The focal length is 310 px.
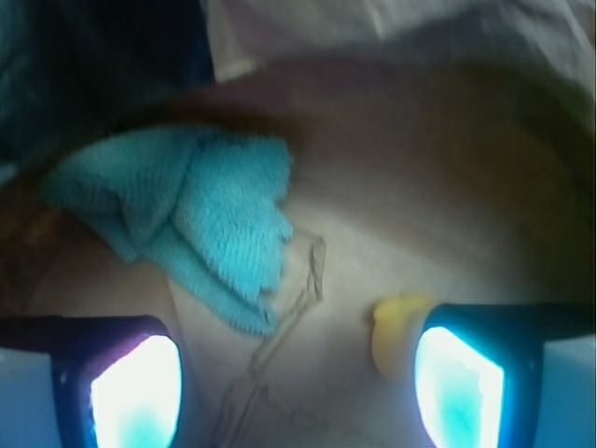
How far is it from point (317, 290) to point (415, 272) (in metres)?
0.040

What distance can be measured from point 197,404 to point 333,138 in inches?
4.18

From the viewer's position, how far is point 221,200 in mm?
92

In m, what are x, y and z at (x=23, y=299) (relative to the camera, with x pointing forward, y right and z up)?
(0.108, -0.098, -0.027)

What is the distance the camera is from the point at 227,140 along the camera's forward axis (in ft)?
0.299

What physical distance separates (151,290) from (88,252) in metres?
0.029

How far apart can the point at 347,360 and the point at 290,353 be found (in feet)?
0.071

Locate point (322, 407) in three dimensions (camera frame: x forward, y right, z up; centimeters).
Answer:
(10.9, 1.4, -6.5)

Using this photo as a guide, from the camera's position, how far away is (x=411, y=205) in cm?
11.8

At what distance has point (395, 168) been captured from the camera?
0.114m

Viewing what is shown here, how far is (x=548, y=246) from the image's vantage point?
0.367 feet

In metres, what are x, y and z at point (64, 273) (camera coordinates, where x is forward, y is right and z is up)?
(0.111, -0.083, -0.017)

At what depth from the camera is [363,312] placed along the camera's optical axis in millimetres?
118

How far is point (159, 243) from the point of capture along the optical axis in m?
0.112

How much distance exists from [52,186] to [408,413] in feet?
0.469

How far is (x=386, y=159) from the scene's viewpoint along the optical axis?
0.370ft

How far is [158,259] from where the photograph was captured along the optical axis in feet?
0.373

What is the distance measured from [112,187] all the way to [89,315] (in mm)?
56
